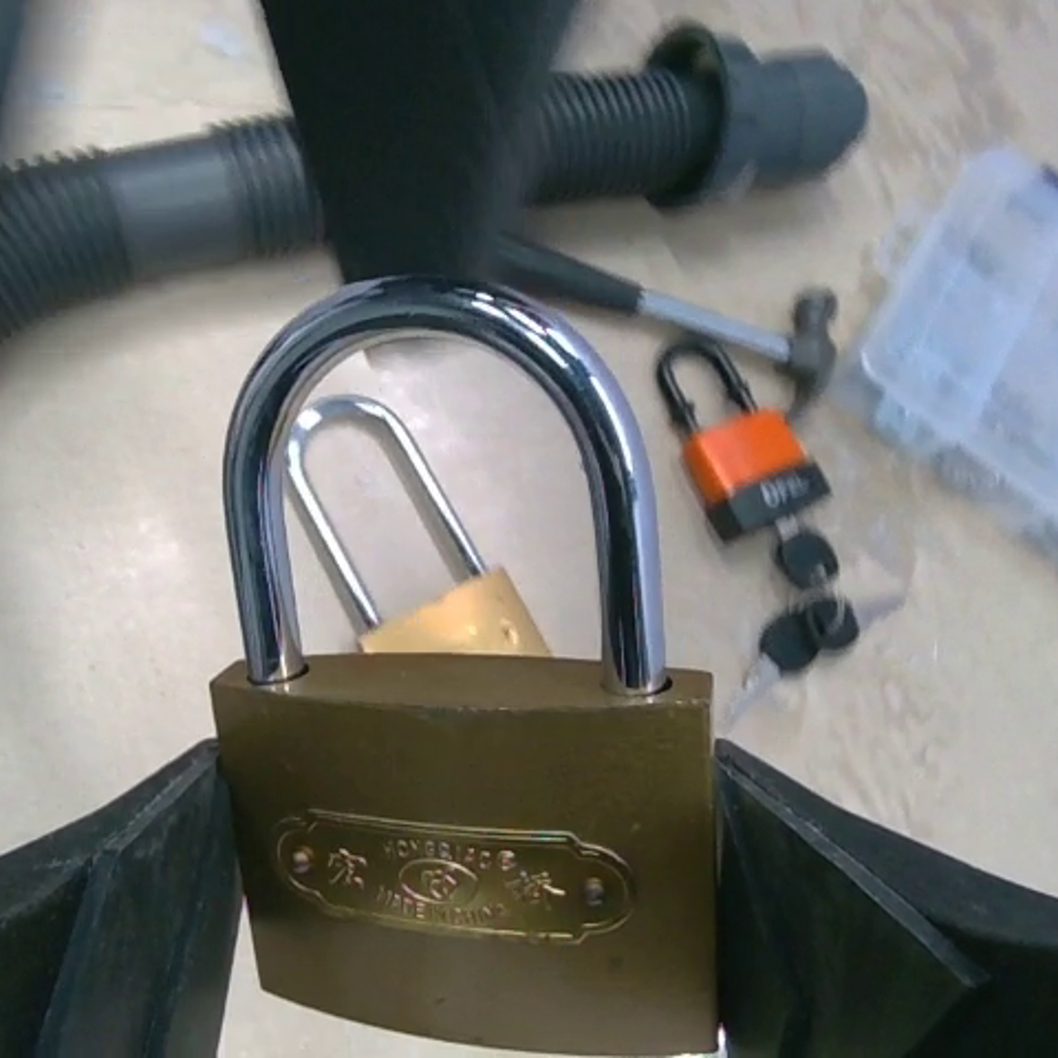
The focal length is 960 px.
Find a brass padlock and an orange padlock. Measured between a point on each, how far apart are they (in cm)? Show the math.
Brass padlock: pixel (472, 792), depth ≈ 11.8 cm
Orange padlock: pixel (759, 479), depth ≈ 35.4 cm
Offset across the image ≈ 11.6 cm
Depth offset = 35.4 - 11.8 = 23.6 cm
Straight-line distance = sqrt(offset across the image^2 + depth offset^2) = sqrt(11.6^2 + 23.6^2) = 26.3 cm
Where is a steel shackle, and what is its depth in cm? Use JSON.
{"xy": [408, 307], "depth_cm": 11.4}
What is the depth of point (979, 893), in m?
0.080
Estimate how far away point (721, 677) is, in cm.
35.4
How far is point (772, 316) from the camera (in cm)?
40.7
